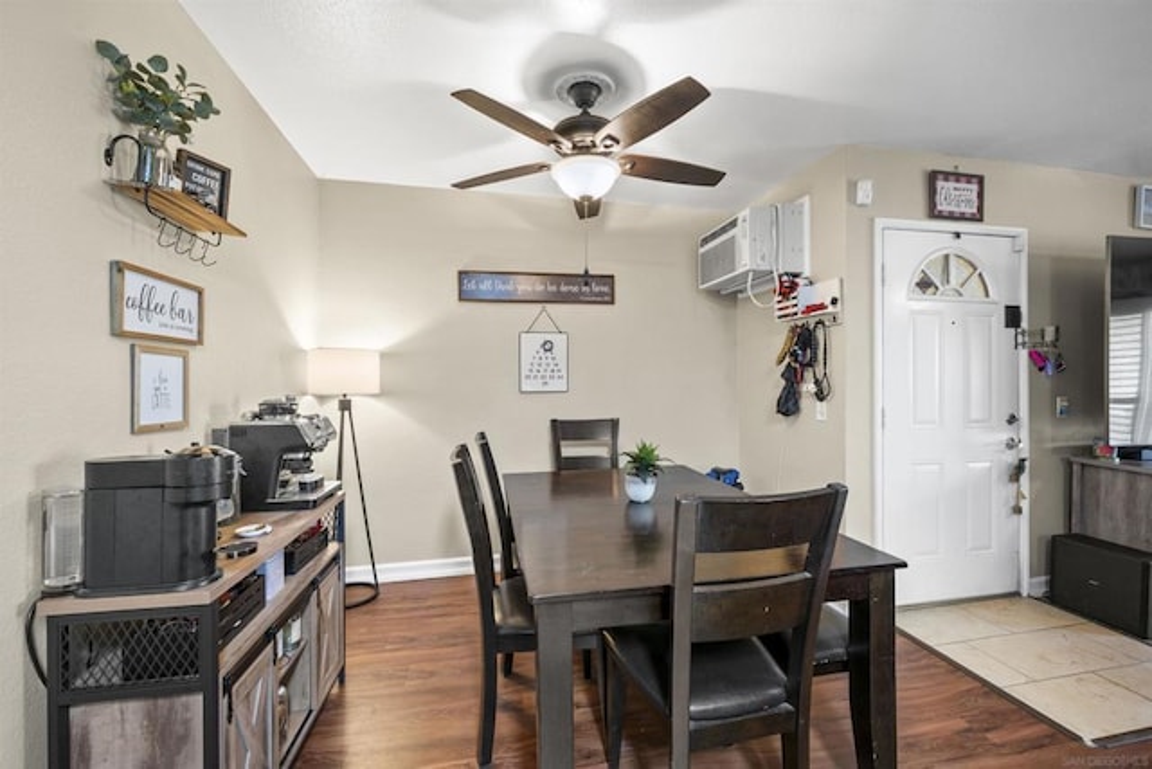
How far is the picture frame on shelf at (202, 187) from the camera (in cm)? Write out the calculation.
Endpoints: (177, 149), (226, 218)
Real size ≈ 27.9 cm
Size in the image = √((226 − 177)² + (218 − 149)²) = 85 px
Focal length ≈ 500 px
Depth = focal length × real size ÷ size in the image = 500 × 27.9 ÷ 85 = 164.1 cm
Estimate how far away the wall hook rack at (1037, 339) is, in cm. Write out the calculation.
Endpoints: (1014, 339), (1059, 336)
Real size ≈ 27.6 cm
Size in the image = √((1059 − 1014)² + (339 − 336)²) = 45 px
Depth = focal length × real size ÷ size in the image = 500 × 27.6 ÷ 45 = 306.7 cm
